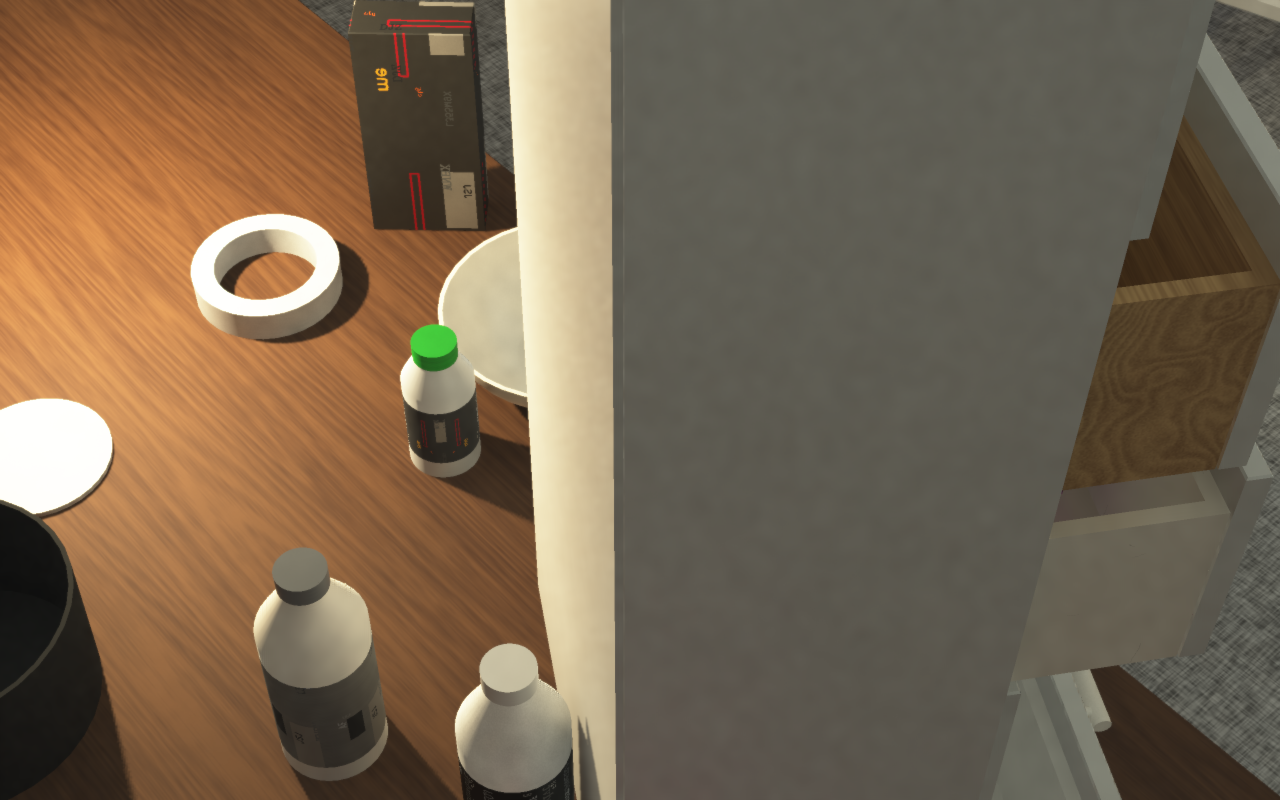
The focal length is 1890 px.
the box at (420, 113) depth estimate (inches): 54
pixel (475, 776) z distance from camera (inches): 40
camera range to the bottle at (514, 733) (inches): 39
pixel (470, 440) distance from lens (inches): 50
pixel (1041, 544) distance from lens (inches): 30
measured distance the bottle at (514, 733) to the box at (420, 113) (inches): 22
